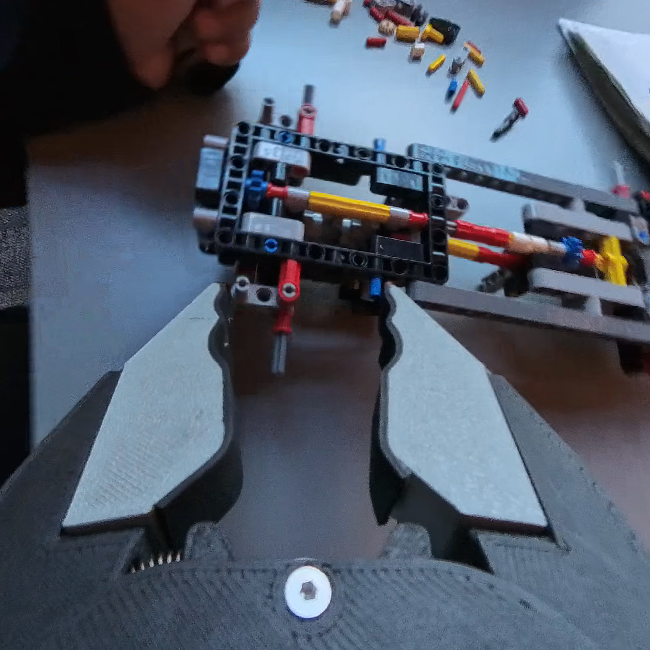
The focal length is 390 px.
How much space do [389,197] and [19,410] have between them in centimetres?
25.6

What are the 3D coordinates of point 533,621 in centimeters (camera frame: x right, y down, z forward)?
(2.5, 3.6, 4.9)

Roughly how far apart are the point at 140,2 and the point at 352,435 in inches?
8.69

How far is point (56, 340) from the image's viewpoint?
0.160 metres

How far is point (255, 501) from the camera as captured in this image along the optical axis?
0.491 ft

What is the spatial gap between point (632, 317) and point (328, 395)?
13.8 cm

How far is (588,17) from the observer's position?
0.372m

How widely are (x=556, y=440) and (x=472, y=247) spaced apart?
4.06 inches

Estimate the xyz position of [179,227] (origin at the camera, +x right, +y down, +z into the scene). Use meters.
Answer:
(-0.075, -0.050, 0.195)

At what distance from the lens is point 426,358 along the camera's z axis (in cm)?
9.9

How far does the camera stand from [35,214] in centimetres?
18.3

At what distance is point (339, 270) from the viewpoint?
14.2 cm

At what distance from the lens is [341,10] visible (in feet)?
0.960

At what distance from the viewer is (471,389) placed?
90 millimetres

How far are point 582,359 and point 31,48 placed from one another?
312mm

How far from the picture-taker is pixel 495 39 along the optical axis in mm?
327

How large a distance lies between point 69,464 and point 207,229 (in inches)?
3.68

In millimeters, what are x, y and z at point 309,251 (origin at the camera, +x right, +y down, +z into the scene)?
(-6, -27, 139)
